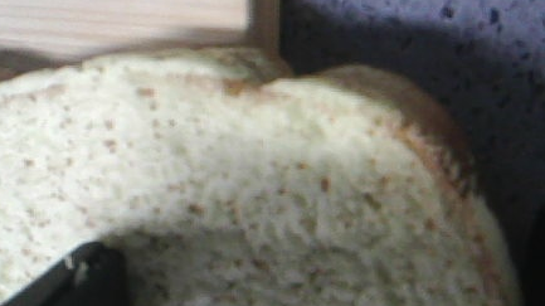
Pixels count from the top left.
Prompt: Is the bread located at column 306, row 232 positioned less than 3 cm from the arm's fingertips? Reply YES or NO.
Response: YES

